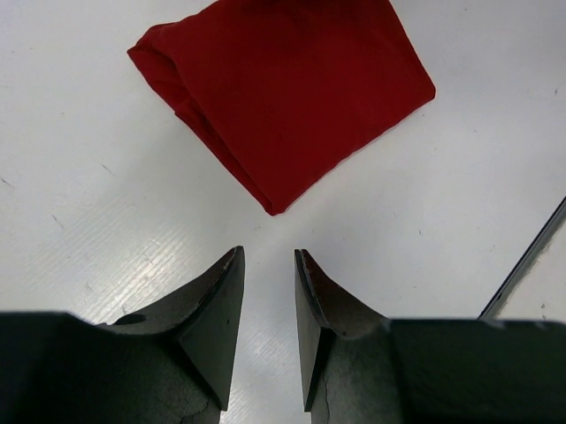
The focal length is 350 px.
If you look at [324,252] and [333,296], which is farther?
[324,252]

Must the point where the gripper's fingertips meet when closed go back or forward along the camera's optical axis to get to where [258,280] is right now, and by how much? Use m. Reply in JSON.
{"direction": "forward", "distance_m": 0.186}

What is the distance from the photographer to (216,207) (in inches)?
13.34

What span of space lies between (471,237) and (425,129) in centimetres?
13.2

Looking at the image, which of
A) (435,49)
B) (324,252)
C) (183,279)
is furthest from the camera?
(435,49)

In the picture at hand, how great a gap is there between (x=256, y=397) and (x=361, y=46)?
0.375 m

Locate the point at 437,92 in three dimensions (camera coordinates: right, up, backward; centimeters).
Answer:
(18.3, 14.3, -40.3)

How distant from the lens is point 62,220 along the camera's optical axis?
0.313 metres

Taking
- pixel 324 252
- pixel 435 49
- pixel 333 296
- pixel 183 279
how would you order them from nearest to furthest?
pixel 333 296 → pixel 183 279 → pixel 324 252 → pixel 435 49

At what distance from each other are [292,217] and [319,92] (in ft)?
0.439

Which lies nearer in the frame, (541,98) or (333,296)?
(333,296)

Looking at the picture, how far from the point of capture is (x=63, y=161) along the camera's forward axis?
0.321 m

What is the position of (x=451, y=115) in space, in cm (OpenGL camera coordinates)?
(19.9, 11.6, -40.2)

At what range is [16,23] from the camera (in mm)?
331

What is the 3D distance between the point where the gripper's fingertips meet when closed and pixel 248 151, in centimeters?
20.5

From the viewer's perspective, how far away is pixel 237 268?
0.124 meters

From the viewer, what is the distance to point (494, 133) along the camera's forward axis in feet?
1.341

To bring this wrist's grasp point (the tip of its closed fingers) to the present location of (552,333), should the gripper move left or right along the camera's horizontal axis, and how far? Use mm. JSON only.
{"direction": "right", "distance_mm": 31}

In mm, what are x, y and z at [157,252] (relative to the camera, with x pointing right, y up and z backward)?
(-116, -36, -323)

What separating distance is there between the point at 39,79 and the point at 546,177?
56.5 cm

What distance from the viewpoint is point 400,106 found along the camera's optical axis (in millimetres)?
380

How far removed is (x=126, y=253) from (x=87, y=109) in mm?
146

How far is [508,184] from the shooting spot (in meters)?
0.402

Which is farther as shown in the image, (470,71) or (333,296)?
(470,71)

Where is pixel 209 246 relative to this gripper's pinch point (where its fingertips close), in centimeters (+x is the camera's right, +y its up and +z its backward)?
(-6.4, -1.3, -18.3)

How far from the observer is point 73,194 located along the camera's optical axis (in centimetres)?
31.8

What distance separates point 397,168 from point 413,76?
104 mm
